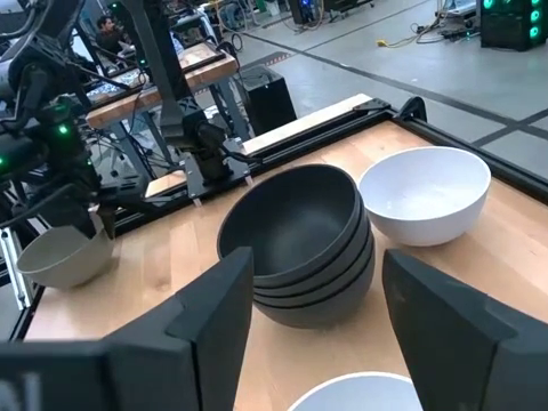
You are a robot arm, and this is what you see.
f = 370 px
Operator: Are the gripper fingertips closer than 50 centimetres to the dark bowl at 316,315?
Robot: yep
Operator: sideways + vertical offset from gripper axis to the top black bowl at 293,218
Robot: 0.005 metres left, 0.113 metres down
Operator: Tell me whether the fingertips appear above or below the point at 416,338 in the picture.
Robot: above
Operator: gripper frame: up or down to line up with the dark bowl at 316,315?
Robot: down
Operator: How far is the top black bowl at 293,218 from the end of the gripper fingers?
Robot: about 0.324 metres
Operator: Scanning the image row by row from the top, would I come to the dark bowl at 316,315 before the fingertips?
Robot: nope
